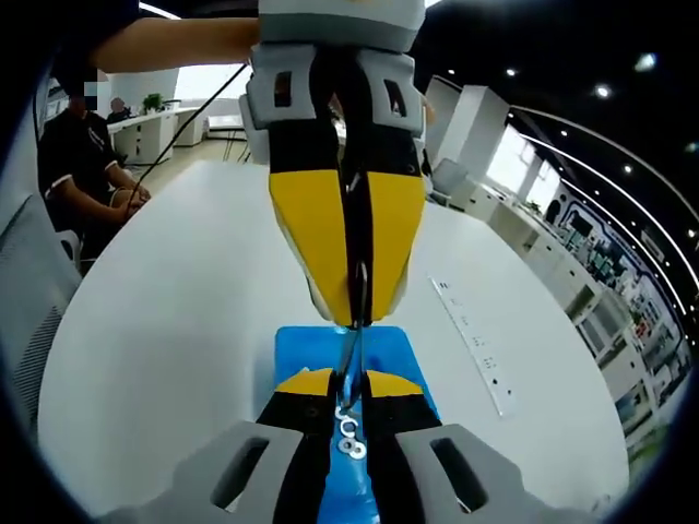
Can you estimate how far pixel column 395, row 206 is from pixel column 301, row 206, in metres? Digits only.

0.030

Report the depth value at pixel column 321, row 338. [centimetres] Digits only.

19.3

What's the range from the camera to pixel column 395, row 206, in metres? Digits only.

0.073

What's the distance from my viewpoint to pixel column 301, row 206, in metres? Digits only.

0.066

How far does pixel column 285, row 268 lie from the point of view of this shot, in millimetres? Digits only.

311

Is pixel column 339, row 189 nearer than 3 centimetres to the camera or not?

Nope

